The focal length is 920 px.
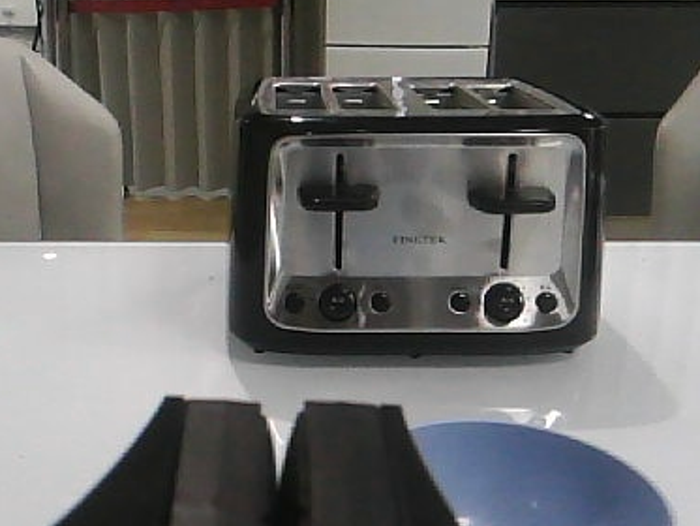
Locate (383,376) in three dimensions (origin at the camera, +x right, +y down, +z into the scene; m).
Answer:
(0.023, 0.078, 0.635)

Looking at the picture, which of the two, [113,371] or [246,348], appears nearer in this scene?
[113,371]

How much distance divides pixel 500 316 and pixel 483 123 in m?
0.133

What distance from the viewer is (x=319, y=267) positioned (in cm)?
63.5

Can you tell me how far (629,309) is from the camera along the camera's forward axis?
0.777 meters

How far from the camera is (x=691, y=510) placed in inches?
19.47

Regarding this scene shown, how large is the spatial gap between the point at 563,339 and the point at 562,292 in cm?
3.3

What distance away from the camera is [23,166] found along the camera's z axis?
5.155ft

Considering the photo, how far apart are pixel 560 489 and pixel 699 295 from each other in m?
0.424

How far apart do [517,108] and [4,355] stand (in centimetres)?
41.1

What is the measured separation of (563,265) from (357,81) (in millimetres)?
265

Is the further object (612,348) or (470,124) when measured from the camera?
(612,348)

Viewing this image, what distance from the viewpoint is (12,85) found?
1.566 metres

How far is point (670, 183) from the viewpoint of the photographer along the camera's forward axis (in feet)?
5.663

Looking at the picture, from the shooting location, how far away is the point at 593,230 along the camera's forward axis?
2.117 ft

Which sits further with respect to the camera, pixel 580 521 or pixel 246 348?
pixel 246 348

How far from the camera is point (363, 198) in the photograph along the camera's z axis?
611 mm

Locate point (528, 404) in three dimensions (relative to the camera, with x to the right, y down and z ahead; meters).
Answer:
(0.114, 0.091, 0.602)

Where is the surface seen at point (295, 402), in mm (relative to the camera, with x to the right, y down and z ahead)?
(-35, 90, 593)

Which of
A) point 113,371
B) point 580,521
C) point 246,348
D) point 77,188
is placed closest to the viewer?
point 580,521

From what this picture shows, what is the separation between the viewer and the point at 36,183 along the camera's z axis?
5.224ft

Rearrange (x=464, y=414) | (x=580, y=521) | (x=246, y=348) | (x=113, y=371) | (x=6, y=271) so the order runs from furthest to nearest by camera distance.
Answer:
1. (x=6, y=271)
2. (x=246, y=348)
3. (x=113, y=371)
4. (x=464, y=414)
5. (x=580, y=521)

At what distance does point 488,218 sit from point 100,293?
0.344 metres
